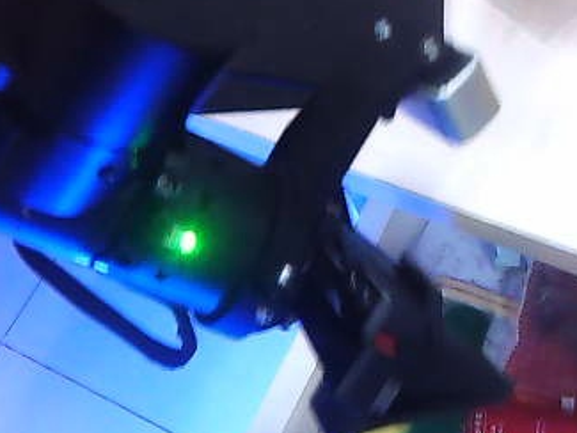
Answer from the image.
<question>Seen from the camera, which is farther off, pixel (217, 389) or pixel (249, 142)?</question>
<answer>pixel (217, 389)</answer>
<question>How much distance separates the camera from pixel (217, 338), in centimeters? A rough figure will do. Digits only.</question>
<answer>117</answer>
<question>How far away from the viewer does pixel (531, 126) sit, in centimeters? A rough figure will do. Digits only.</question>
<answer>36</answer>
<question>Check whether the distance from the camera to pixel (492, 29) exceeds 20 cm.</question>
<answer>Yes</answer>
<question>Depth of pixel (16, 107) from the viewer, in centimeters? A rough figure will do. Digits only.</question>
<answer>21</answer>
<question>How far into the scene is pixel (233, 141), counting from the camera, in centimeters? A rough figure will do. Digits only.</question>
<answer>42</answer>
